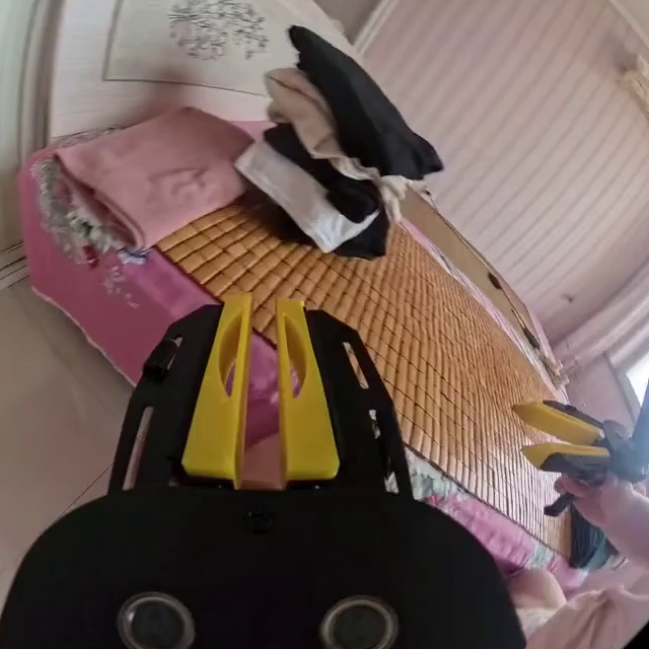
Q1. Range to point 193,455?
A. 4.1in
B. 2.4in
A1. B. 2.4in

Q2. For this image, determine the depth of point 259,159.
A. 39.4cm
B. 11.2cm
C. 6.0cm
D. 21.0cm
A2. A. 39.4cm

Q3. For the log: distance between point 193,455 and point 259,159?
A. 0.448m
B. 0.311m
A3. A. 0.448m

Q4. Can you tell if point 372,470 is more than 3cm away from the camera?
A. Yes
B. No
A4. A. Yes

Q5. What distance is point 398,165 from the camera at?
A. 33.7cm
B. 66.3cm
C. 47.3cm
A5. A. 33.7cm

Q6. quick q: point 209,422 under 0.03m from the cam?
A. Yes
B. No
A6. B. No

